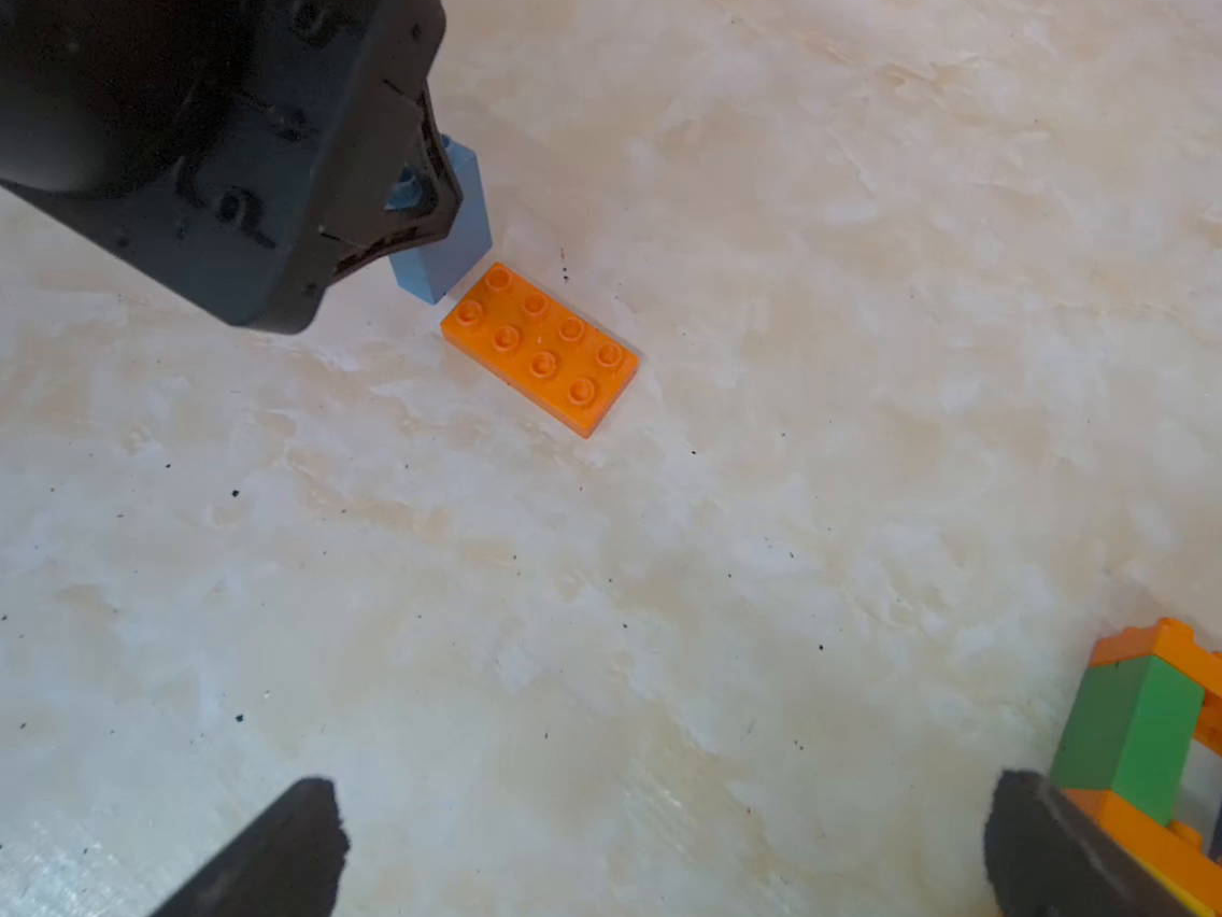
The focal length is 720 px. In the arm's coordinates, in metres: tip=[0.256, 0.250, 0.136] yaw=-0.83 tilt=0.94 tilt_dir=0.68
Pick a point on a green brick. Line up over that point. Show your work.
Green brick: pixel (1131, 724)
Spot straight below the gripper: (626, 811)
Offset right in the image ≈ 0.137 m
Offset up in the image ≈ 0.021 m
Image right, in the arm's axes = (cos(yaw), sin(yaw)) = (cos(-0.83), sin(-0.83)) = (0.675, -0.738)
Image up, in the arm's axes = (-sin(yaw), cos(yaw)) = (0.738, 0.675)
Move = offset right × image right + offset up × image up = 0.137 × (0.675, -0.738) + 0.021 × (0.738, 0.675) = (0.108, -0.087) m
Target = tip + move = (0.256, 0.250) + (0.108, -0.087) = (0.364, 0.163) m
Distance to move = √(0.108² + (-0.087)²) = 0.139 m
Lined up already (within 0.02 m)? 0.139 ≥ 0.02, so no
